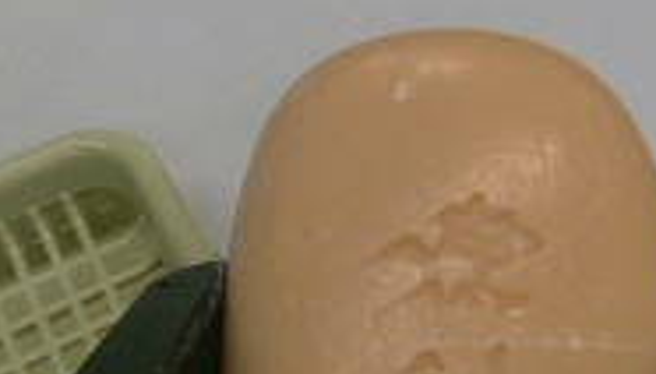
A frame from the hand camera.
### Tell me how far into the scene pixel (29, 125) sits, measured from the camera.
Close to 246 millimetres.

### Give me the direct distance from pixel (160, 312) to pixel (29, 125).
Straight line: 179 millimetres.

### what is distance of pixel (160, 312) to the camera
It's about 86 millimetres away.

### Report the depth value at pixel (410, 238).
It's about 81 millimetres away.

